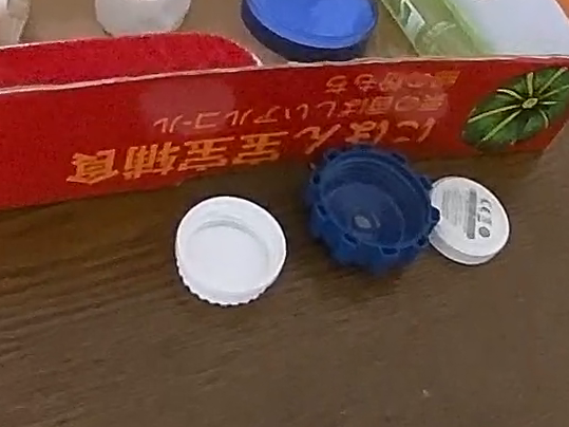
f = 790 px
Camera distance of the white cap at (228, 244)? Roughly is fine. Use a full sentence.
Measured from the camera, the white cap at (228, 244) is 292 millimetres away.
Camera-to-blue lid at (304, 11) range? Roughly is fine. Use a full sentence.
Measured from the camera, the blue lid at (304, 11) is 360 millimetres away.
is the white cap at (228, 244) over 30 millimetres wide
Answer yes or no.
Yes
